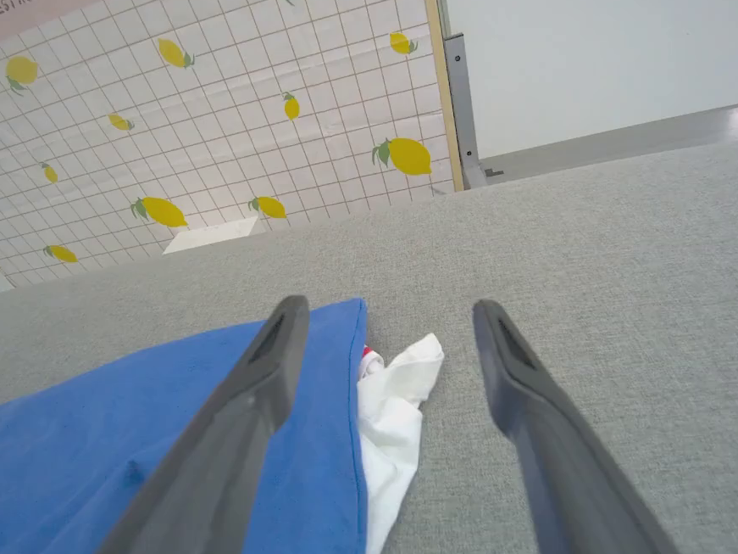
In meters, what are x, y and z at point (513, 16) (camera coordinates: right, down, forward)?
(0.301, -0.540, 0.843)

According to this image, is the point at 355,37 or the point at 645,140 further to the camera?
the point at 645,140

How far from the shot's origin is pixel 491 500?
0.167m

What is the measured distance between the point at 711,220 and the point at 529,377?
0.263m

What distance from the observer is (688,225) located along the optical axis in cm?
25.8

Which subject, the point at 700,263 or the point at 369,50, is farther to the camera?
the point at 369,50

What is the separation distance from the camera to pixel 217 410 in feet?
0.234

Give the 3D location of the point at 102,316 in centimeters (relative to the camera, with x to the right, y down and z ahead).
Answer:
(-23.4, 3.5, 36.7)

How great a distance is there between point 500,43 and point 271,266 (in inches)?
31.58

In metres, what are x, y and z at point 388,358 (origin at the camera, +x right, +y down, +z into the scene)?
(0.011, 0.046, 0.236)

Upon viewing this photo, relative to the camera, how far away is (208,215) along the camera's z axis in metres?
0.978

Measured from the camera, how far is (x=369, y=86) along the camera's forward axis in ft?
2.553

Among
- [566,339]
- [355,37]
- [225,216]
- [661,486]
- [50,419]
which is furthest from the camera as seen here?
[225,216]

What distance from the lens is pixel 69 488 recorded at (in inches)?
7.75

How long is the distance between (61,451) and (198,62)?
2.469 ft

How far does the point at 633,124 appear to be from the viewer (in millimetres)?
969

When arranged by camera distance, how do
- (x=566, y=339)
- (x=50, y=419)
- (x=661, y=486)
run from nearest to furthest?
1. (x=661, y=486)
2. (x=566, y=339)
3. (x=50, y=419)

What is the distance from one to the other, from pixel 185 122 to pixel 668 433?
91.4 cm

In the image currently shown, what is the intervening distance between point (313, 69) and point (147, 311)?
1.930ft

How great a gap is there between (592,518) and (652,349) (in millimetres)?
175

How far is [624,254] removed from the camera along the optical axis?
0.828 feet

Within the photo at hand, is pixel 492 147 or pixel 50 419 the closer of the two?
pixel 50 419

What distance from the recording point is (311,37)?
730 mm
